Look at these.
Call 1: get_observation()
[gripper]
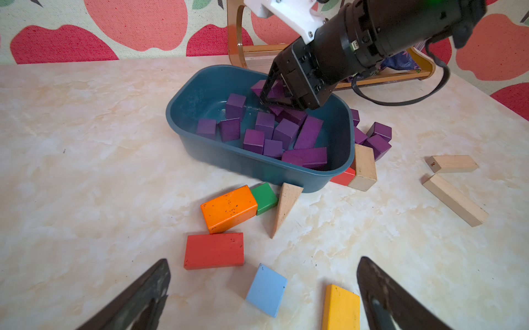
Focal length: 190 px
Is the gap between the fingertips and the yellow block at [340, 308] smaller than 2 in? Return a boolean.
false
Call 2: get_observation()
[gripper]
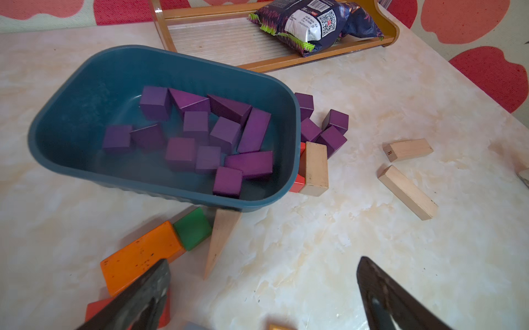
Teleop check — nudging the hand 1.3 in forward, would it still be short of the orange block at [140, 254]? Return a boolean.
true
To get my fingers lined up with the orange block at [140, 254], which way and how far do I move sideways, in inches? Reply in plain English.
I need to move sideways to line up with the orange block at [140, 254], and the move is 4 in left.
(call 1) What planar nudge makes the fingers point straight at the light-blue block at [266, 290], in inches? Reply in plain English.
To point right at the light-blue block at [266, 290], I need to shift 0 in right and 3 in down.
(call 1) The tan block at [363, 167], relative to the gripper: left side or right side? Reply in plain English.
The side of the gripper that the tan block at [363, 167] is on is the right.
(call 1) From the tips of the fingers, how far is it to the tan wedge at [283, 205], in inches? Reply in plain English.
Measured at the fingertips, my distance to the tan wedge at [283, 205] is 5 in.
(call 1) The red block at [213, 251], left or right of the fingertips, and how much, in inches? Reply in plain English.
To be in line with the red block at [213, 251], the fingertips should slide 2 in left.
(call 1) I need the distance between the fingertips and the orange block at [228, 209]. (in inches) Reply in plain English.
The orange block at [228, 209] is located 5 in from the end effector's fingertips.
